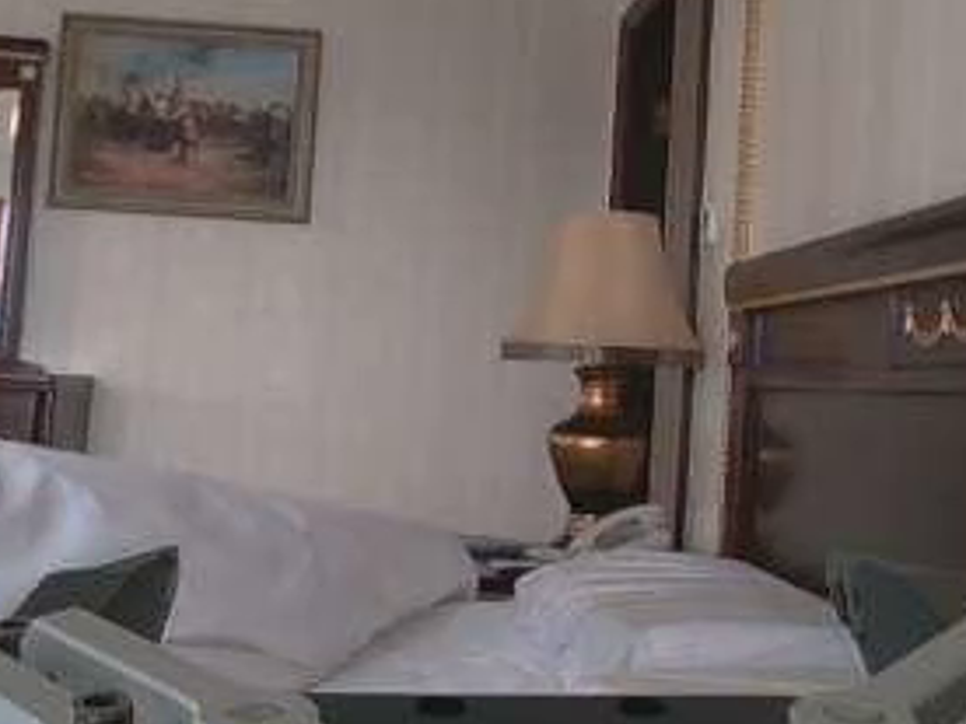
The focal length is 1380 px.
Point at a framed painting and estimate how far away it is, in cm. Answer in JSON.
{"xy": [190, 120], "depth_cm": 413.8}
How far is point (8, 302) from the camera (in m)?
4.035
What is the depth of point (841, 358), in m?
1.909
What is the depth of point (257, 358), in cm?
409.7
